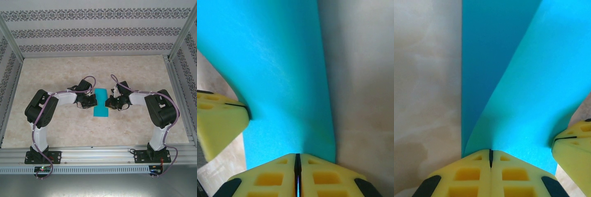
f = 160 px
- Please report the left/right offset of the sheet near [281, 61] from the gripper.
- left: 0.9 cm
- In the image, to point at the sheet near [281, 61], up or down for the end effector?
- up
